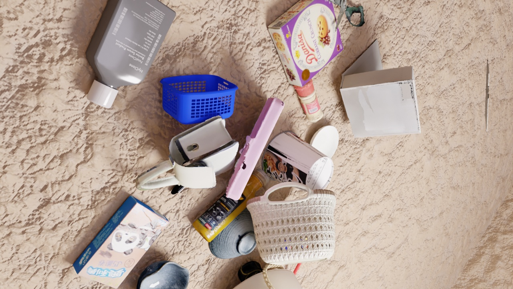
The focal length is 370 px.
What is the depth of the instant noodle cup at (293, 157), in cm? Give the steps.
Edge pixels: (267, 146), (328, 184)
Physical size ≈ 16.2 cm
Size in the image = √((328 - 267)² + (184 - 146)²) = 72 px
Depth = focal length · physical size / size in the image = 370 · 16.2 / 72 = 83.2 cm
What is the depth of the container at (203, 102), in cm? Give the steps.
Edge pixels: (162, 96), (237, 88)
Physical size ≈ 12.8 cm
Size in the image = √((237 - 162)² + (96 - 88)²) = 75 px
Depth = focal length · physical size / size in the image = 370 · 12.8 / 75 = 63.1 cm
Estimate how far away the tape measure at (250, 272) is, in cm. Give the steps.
Edge pixels: (237, 275), (260, 264)
Physical size ≈ 6.2 cm
Size in the image = √((260 - 237)² + (275 - 264)²) = 25 px
Depth = focal length · physical size / size in the image = 370 · 6.2 / 25 = 91.8 cm
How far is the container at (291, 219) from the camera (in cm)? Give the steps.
Edge pixels: (247, 207), (335, 207)
Physical size ≈ 18.8 cm
Size in the image = 335 - 247 = 88 px
Depth = focal length · physical size / size in the image = 370 · 18.8 / 88 = 79.0 cm
